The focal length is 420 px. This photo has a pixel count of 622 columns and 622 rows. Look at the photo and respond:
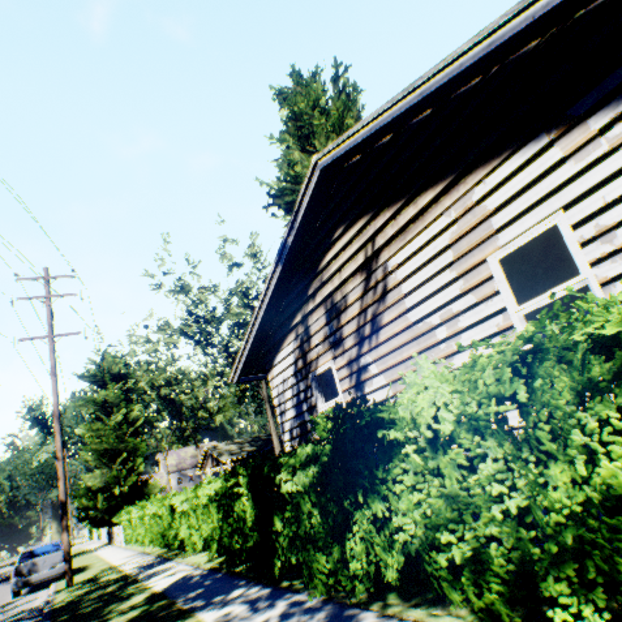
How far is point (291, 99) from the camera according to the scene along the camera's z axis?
19.0 metres

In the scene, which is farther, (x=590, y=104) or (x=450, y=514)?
(x=590, y=104)

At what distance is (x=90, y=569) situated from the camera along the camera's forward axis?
17683 millimetres

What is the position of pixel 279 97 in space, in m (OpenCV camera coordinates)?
(-1.52, -10.79, 21.86)

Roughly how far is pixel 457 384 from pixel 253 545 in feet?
18.8

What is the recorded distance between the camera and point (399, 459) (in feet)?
14.2

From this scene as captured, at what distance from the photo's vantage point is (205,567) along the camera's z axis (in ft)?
32.9

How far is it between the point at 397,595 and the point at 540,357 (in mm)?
3564

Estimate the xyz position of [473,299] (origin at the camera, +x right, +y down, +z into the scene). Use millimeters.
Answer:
(2170, -147, 5417)

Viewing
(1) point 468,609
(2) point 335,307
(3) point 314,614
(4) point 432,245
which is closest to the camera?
(1) point 468,609

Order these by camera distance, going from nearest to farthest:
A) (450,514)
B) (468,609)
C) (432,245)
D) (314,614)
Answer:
(450,514), (468,609), (314,614), (432,245)

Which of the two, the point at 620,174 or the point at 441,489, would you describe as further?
the point at 620,174

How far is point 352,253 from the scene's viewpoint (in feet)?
25.2

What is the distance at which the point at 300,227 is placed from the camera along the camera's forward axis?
27.5 feet

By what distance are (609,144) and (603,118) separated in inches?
11.0

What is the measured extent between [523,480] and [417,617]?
1928 mm

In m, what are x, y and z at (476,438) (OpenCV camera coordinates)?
(1.42, 1.10, 3.43)

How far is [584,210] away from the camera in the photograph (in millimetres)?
4211

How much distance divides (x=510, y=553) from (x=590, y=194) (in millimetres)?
3536

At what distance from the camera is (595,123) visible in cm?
412

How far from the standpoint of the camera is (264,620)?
511 centimetres

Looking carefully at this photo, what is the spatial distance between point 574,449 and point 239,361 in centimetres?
923

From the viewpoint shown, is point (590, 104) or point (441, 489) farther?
point (590, 104)
